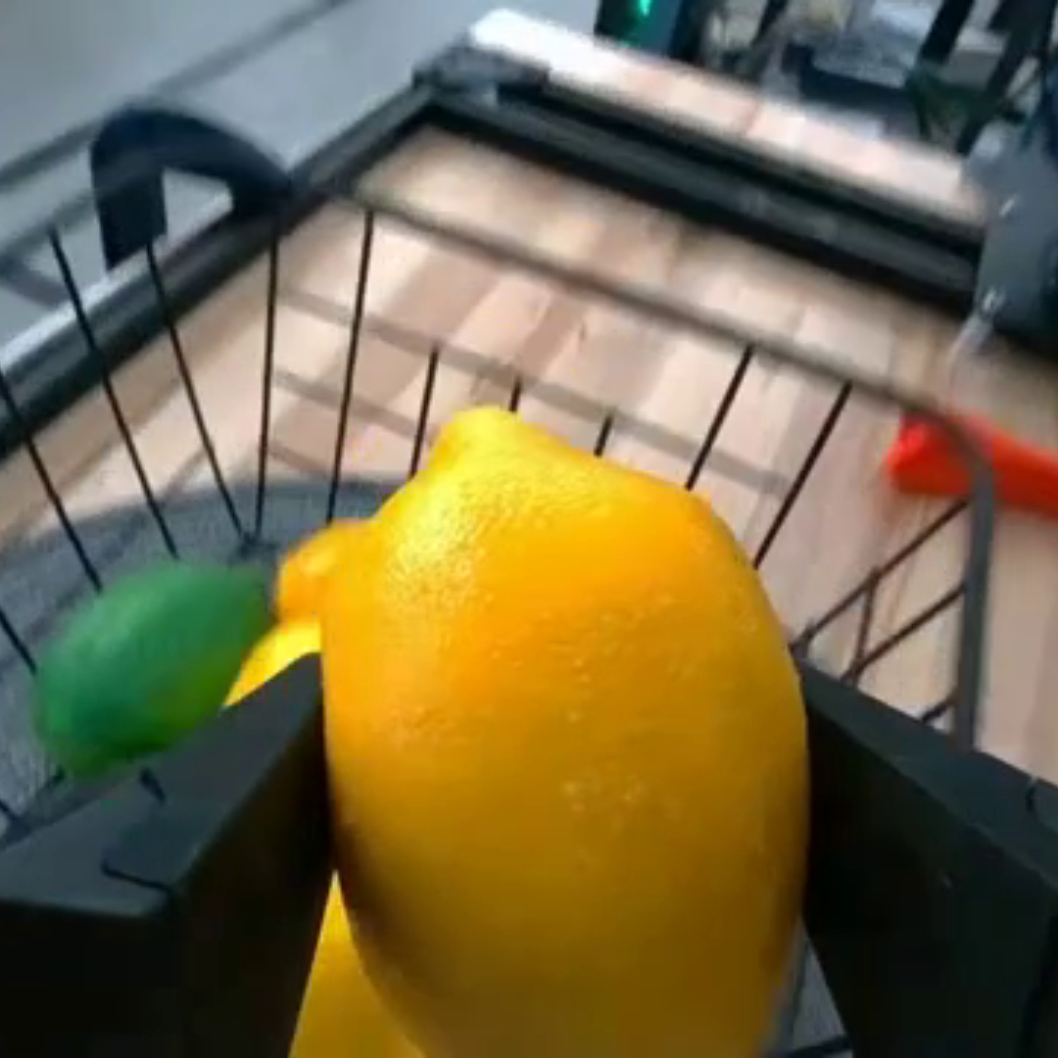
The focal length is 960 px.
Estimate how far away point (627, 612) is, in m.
0.081
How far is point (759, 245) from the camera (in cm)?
48.8
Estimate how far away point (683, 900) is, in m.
0.078
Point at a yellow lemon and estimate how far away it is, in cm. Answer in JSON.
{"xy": [565, 739], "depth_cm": 7.8}
